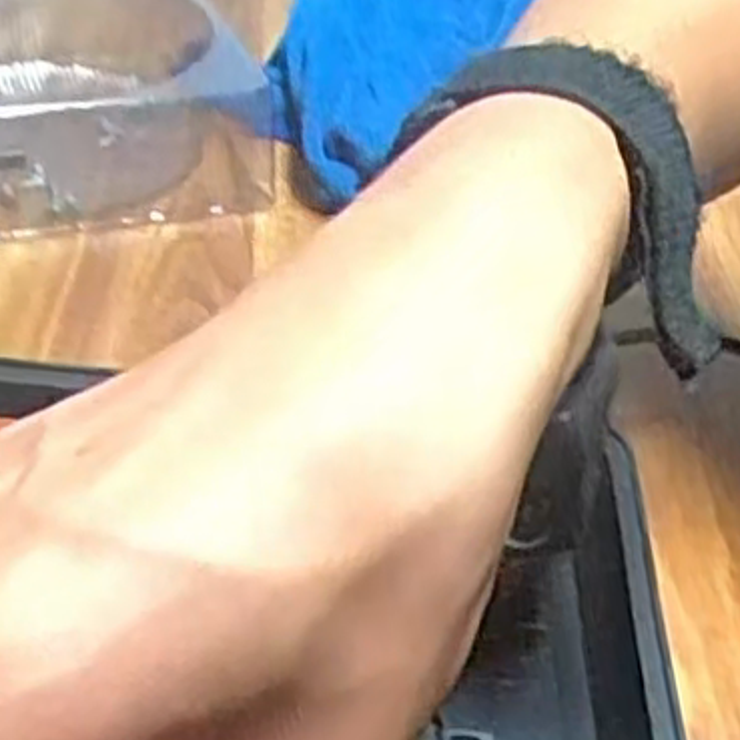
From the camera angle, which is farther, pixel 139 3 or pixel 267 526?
pixel 139 3

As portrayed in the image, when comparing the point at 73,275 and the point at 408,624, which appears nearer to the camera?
the point at 408,624

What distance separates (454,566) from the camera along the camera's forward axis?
17.6cm

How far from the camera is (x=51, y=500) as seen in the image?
16.7cm

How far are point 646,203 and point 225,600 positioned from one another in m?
0.121

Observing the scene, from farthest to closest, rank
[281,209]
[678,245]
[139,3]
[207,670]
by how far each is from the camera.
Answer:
1. [139,3]
2. [281,209]
3. [678,245]
4. [207,670]

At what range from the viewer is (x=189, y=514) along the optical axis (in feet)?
0.538

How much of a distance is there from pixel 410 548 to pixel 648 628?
0.166 m

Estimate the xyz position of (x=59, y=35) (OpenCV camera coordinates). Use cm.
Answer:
(-16.0, -17.1, 64.5)

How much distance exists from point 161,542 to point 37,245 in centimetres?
34.9

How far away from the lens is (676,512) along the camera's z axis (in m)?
0.396

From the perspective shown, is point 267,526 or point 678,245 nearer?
point 267,526

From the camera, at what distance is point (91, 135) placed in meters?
0.535

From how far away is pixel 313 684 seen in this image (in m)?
0.170

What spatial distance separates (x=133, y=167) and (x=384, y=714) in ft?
1.344

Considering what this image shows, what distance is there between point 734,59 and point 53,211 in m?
0.300

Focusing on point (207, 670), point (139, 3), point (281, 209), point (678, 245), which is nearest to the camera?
point (207, 670)

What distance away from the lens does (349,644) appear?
0.562 ft

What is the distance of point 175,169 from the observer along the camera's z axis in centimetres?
55.1

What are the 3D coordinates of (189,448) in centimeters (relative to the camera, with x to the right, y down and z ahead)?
(-2.5, 1.1, 17.2)

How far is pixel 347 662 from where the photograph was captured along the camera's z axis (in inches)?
6.76

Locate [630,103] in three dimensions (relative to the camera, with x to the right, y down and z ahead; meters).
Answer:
(0.048, -0.050, 0.244)

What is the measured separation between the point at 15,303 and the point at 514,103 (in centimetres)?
27.0
